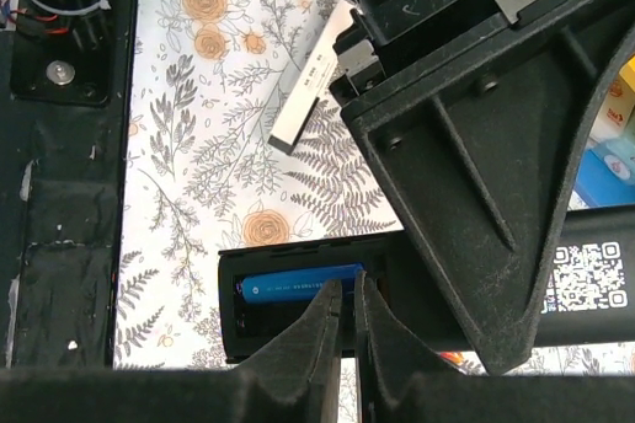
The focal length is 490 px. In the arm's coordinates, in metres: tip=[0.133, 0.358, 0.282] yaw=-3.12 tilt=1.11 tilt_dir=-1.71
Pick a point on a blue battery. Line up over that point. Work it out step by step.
Blue battery: at (273, 287)
Going straight down, the gripper lands at: (344, 288)
Gap right in the picture ≈ -0.020 m
Gap up in the picture ≈ 0.000 m
Picture right, in the arm's axes = (cos(yaw), sin(yaw)) = (cos(-3.12), sin(-3.12)) = (-1.000, -0.022)
Picture up, in the arm's axes = (-sin(yaw), cos(yaw)) = (0.022, -1.000)
Move = gap right * picture right + gap up * picture up = -0.020 * (-1.000, -0.022) + 0.000 * (0.022, -1.000) = (0.020, 0.000) m
New position = tip + move = (0.133, 0.358) + (0.020, 0.000) = (0.153, 0.358) m
Length of the move = sqrt(0.020^2 + 0.000^2) = 0.02000 m
Lined up before the move (within 0.02 m)? 0.02000 >= 0.02, so no
